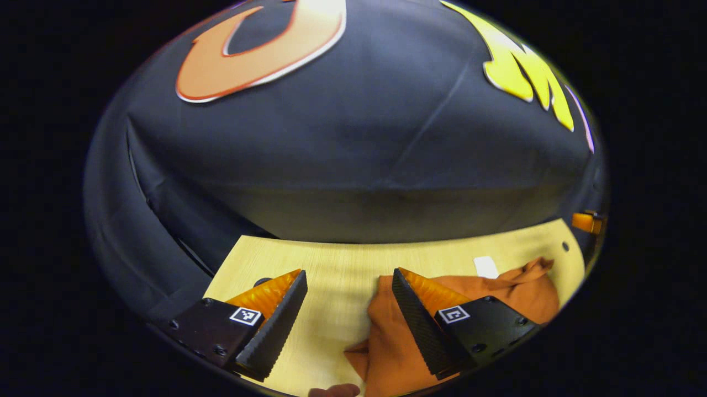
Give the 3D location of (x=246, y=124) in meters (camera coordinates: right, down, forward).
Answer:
(-0.143, -0.118, 0.186)

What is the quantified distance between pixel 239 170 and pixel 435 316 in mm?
301

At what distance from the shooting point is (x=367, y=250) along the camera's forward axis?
0.404 metres

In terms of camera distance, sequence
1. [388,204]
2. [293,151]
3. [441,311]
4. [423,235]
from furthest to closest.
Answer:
[423,235], [388,204], [293,151], [441,311]

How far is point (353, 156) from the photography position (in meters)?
0.215

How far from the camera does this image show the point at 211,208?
32.8 cm

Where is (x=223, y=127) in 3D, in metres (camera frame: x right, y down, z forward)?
(-0.187, -0.123, 0.185)

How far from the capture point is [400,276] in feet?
0.410

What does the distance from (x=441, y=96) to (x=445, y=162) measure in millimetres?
101

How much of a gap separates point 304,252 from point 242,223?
0.575 ft

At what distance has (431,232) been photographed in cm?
32.6

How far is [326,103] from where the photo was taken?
0.570 feet

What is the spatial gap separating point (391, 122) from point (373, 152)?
0.162ft

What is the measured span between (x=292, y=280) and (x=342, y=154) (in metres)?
0.170

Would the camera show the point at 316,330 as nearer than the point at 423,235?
Yes

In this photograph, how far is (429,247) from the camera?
15.09 inches

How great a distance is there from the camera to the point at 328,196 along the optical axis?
0.263 meters

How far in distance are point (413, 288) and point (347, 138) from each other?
189mm

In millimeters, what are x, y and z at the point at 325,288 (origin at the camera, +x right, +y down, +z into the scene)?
(-56, 207, 327)

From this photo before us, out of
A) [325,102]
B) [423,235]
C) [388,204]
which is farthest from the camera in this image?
[423,235]

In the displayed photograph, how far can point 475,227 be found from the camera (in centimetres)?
31.2

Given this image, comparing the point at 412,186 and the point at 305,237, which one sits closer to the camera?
the point at 412,186

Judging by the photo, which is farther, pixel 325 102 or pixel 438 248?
pixel 438 248
